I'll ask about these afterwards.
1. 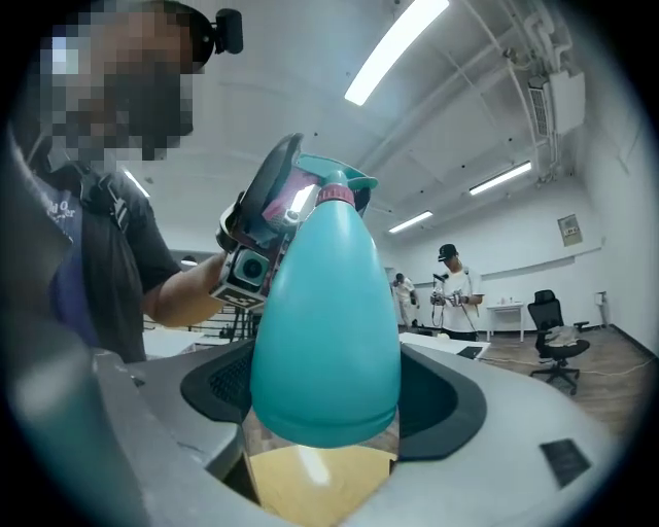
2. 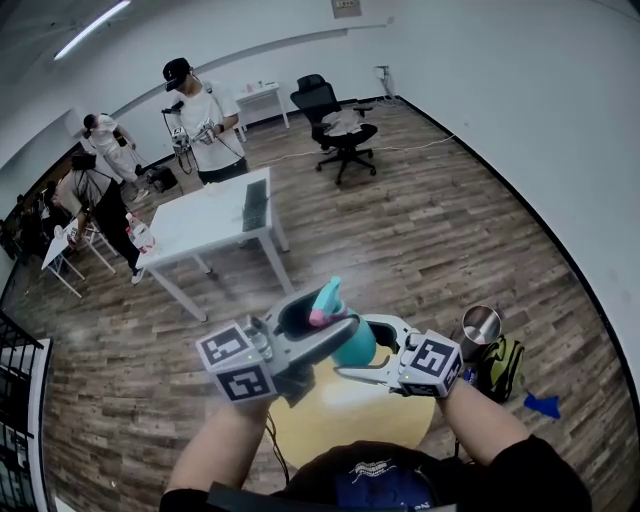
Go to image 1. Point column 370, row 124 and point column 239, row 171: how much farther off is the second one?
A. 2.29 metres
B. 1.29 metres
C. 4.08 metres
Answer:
B
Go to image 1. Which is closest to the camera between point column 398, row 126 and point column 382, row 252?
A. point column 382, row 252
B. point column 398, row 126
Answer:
B
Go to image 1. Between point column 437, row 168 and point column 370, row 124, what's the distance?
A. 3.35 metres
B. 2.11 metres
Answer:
B
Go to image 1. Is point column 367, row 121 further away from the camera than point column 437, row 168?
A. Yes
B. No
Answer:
B
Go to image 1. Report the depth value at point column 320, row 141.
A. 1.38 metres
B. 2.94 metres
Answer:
B
